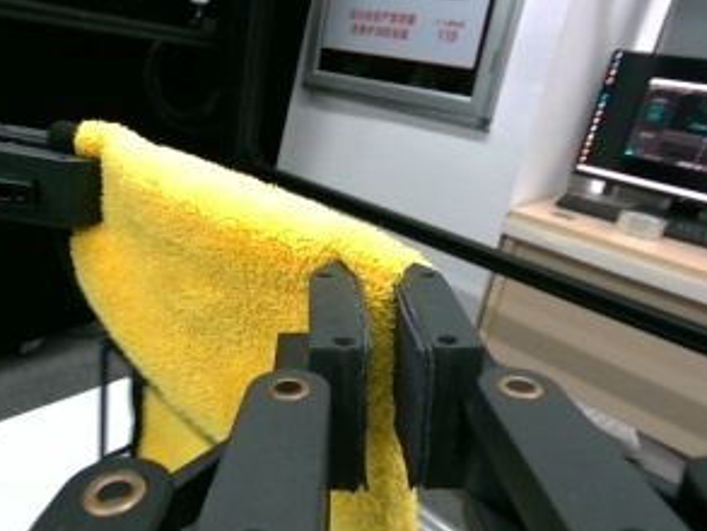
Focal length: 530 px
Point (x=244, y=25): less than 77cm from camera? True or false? false
